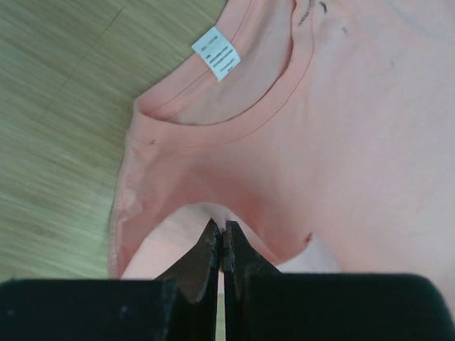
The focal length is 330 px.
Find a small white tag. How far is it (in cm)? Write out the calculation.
Position in the image: (212, 46)
Endpoints: (201, 36), (231, 69)
Apparent size = √((231 - 201)² + (69 - 36)²) = 45 px
Actual size ≈ 3.4 cm
Depth = focal length · actual size / apparent size = 330 · 3.4 / 45 = 24.9 cm
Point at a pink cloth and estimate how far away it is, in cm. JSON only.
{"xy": [347, 136], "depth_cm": 32.6}
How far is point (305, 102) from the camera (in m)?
0.300
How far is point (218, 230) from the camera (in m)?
0.132
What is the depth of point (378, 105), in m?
0.329
